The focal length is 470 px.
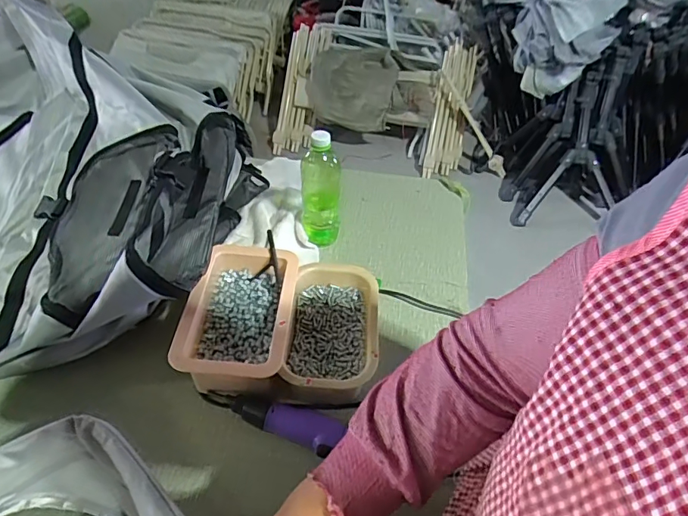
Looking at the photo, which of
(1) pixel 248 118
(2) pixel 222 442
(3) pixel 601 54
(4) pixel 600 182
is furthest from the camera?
(1) pixel 248 118

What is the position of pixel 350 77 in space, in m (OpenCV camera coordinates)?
(0.035, -0.943, 2.453)

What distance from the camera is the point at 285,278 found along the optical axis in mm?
660

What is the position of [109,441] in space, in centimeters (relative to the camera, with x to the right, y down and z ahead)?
(-18.4, 14.4, 36.7)

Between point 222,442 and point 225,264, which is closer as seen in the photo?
point 222,442

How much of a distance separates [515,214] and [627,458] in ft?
7.270

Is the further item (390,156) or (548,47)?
(390,156)

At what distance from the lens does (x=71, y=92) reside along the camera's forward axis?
75.6 centimetres

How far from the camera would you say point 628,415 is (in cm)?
19.7

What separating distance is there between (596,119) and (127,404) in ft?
7.842

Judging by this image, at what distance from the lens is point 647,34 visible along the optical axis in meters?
2.284

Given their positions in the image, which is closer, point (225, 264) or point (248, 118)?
point (225, 264)

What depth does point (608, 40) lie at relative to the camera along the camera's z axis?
215.5cm

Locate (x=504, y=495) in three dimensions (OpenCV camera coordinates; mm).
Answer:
(84, 125, 247)

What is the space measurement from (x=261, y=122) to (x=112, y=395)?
2327 millimetres

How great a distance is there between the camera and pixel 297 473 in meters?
0.556

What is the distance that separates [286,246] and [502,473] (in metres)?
0.617

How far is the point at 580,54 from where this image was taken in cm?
212.1

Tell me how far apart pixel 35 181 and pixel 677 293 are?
2.558 feet

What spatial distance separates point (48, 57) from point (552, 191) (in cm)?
211.3

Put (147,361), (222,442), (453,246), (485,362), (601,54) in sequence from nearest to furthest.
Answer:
1. (485,362)
2. (222,442)
3. (147,361)
4. (453,246)
5. (601,54)

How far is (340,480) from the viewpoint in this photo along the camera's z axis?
0.356 meters

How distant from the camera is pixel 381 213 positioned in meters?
0.921
